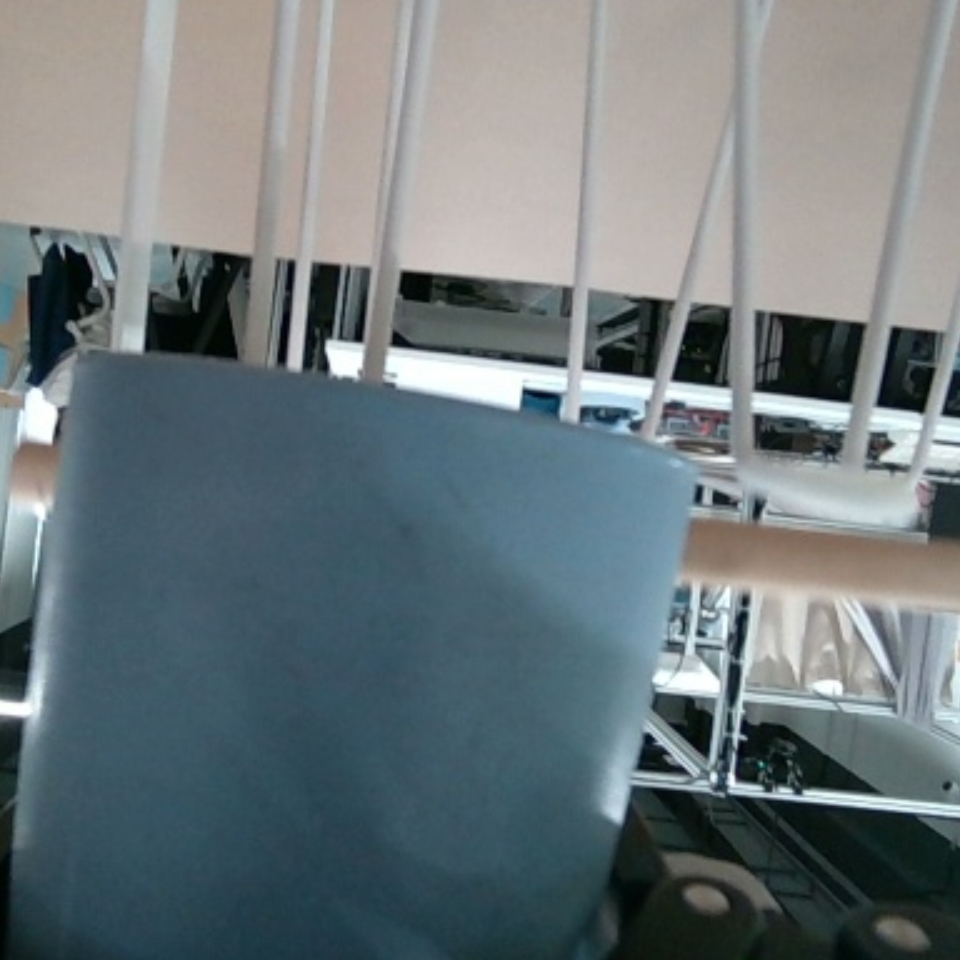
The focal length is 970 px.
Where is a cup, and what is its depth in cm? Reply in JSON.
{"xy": [333, 718], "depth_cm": 9.7}
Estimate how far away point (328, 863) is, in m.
0.10
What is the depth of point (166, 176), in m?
0.63
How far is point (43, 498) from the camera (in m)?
0.17
